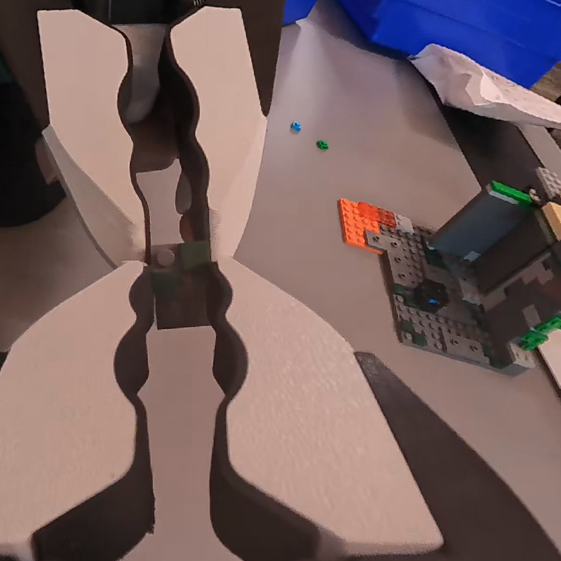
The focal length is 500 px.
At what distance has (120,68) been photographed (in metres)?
0.153

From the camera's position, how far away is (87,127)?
0.470ft

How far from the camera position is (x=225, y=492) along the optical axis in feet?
0.236

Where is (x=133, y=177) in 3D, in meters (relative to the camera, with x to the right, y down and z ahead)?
(-0.045, -0.031, 0.147)

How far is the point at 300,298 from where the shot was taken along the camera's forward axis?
33.9 centimetres

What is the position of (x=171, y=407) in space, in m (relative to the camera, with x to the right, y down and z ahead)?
(-0.057, 0.063, 0.244)

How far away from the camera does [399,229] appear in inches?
17.10

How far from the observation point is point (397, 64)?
67.2cm

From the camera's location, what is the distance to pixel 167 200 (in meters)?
0.332

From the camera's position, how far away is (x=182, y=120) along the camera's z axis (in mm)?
173

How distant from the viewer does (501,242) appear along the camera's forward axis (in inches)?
16.69
